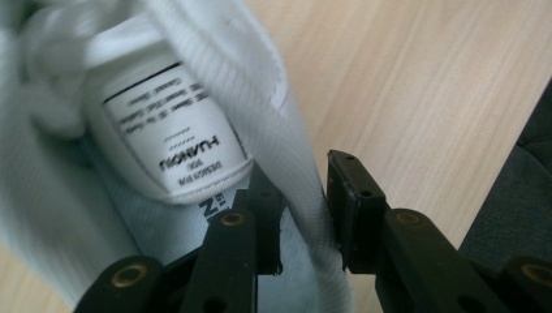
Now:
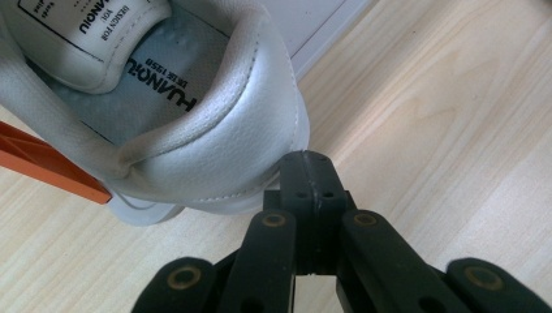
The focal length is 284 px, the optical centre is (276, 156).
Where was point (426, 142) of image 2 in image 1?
out of view
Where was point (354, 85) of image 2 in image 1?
out of view
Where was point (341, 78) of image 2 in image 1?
out of view
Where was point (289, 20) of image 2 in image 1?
out of view
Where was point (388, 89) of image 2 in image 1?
out of view
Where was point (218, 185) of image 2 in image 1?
out of view
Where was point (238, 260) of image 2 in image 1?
on the gripper
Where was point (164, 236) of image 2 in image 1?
out of view
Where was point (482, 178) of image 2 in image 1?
out of view
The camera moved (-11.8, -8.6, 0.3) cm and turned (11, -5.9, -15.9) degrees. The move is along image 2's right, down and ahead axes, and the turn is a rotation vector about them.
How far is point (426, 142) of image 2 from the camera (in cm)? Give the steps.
Same point in image 1: out of view, so can't triangulate
Depth ≈ 17.2 cm
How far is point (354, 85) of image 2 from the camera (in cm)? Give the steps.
Same point in image 1: out of view, so can't triangulate
Depth ≈ 17.8 cm
